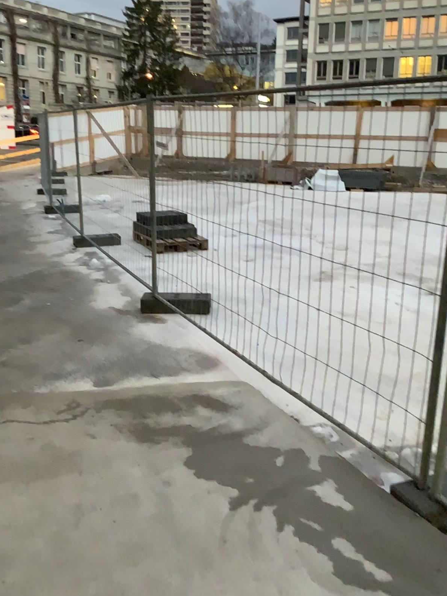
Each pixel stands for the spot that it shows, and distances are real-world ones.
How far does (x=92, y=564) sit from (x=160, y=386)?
5.89 feet

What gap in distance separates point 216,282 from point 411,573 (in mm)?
2678

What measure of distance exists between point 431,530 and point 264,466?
0.86m

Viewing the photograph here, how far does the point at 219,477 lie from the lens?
117 inches

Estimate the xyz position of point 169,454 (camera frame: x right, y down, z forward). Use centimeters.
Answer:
(-29, 82, 318)

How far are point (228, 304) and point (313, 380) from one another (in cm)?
108

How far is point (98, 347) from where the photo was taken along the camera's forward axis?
15.6ft

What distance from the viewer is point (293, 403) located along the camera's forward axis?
379cm

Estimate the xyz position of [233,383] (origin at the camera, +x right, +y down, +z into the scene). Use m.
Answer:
(0.07, 0.58, 4.11)

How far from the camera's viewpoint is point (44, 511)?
2.65m

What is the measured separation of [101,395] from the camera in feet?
12.8

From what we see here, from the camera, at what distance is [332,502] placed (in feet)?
9.01

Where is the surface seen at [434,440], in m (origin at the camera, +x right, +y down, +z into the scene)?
(0.93, 0.63, 2.68)

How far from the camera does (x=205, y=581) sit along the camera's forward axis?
2231 mm

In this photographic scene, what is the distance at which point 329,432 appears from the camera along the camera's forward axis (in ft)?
11.5

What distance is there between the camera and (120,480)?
292cm
